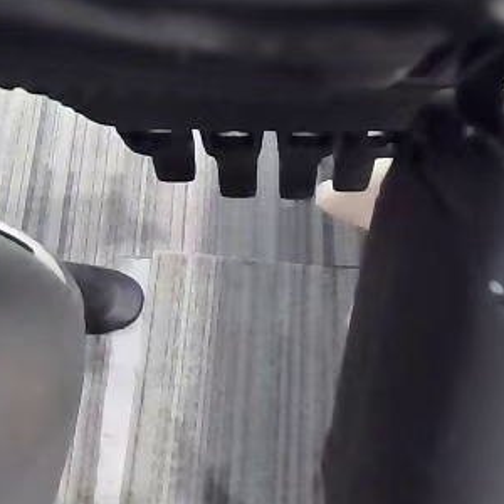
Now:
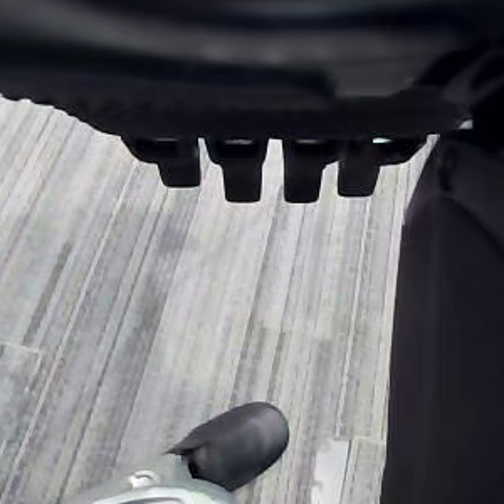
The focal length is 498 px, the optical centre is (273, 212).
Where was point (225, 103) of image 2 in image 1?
on the gripper
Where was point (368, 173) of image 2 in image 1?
on the gripper
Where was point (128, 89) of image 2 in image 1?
on the gripper
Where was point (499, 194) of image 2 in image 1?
on the gripper
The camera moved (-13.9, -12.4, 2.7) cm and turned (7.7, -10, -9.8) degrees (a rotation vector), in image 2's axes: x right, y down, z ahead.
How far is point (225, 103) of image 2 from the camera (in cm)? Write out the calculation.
Same point in image 1: it moves with the camera, so can't triangulate
Estimated depth ~ 6.5 cm
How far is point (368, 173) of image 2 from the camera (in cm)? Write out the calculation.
Same point in image 1: it moves with the camera, so can't triangulate
Estimated depth ~ 11.5 cm
